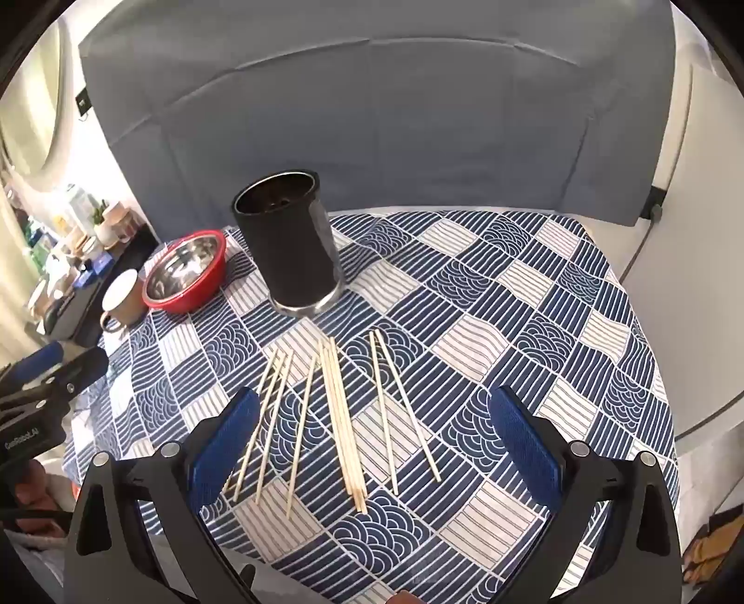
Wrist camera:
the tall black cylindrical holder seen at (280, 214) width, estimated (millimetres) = 99
